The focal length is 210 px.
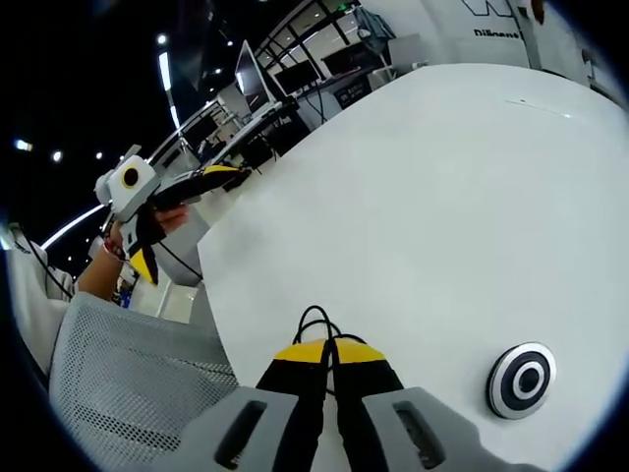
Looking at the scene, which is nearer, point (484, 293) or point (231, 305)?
point (484, 293)

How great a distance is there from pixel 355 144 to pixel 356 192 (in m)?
0.144

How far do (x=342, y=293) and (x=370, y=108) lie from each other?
47.4 cm

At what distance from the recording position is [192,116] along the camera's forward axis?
3.893 meters

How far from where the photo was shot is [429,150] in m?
0.215

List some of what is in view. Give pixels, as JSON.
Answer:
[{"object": "round wheel", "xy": [520, 378]}]

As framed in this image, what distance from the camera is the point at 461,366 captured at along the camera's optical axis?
8.2 cm

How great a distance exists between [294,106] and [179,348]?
72.4 cm

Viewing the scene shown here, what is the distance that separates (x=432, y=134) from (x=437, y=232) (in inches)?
7.05

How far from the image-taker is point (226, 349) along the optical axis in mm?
177

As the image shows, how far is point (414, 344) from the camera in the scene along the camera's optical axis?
106 millimetres

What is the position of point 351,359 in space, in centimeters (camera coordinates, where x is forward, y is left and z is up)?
(8.3, -1.2, -5.3)

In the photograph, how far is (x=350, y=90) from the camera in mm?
1681

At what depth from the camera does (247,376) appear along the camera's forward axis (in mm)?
146

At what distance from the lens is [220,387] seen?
0.144m

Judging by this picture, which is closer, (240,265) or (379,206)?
(379,206)

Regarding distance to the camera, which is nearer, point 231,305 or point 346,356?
point 346,356

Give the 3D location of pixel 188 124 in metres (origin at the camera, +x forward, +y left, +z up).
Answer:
(3.993, 3.585, 3.106)
